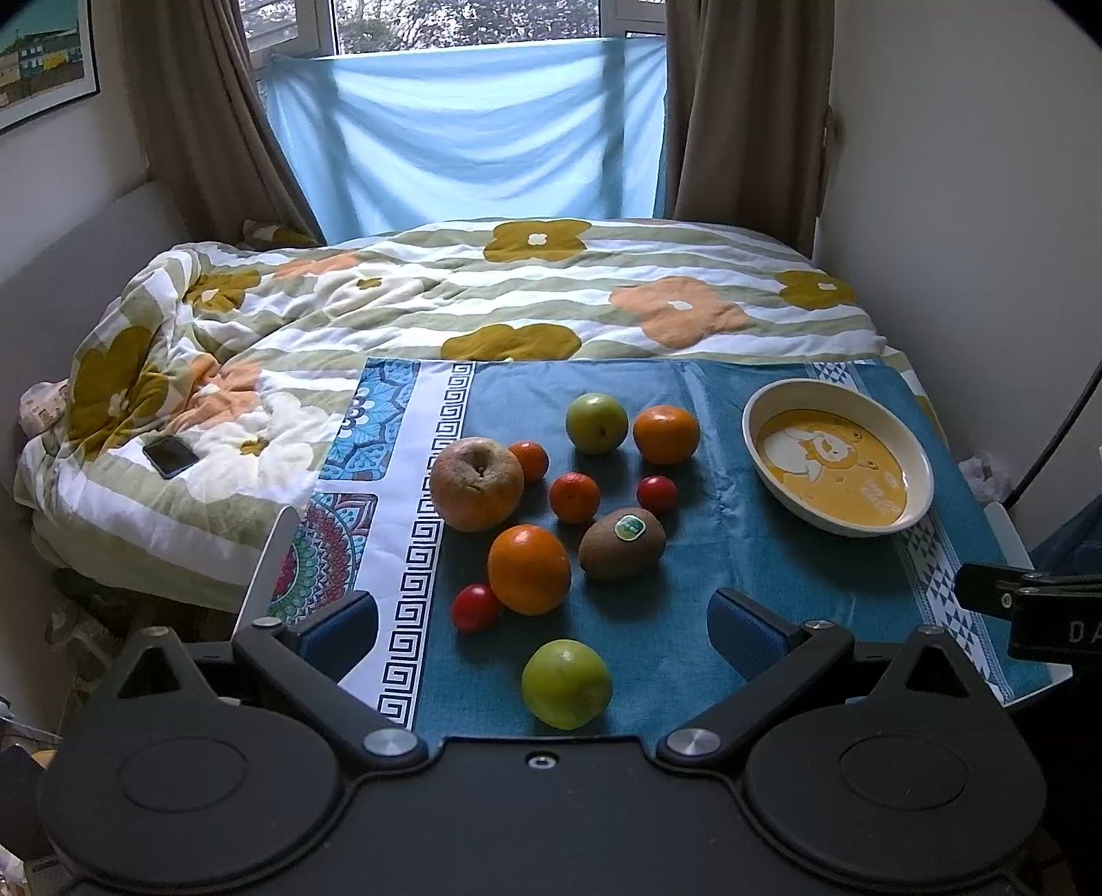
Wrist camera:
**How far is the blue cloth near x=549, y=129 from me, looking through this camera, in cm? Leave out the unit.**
137.8

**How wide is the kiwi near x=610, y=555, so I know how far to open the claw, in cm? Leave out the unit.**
6.4

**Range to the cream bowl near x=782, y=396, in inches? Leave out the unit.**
18.7

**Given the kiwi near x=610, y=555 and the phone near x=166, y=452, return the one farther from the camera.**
phone

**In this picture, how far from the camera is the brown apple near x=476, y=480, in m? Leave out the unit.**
0.363

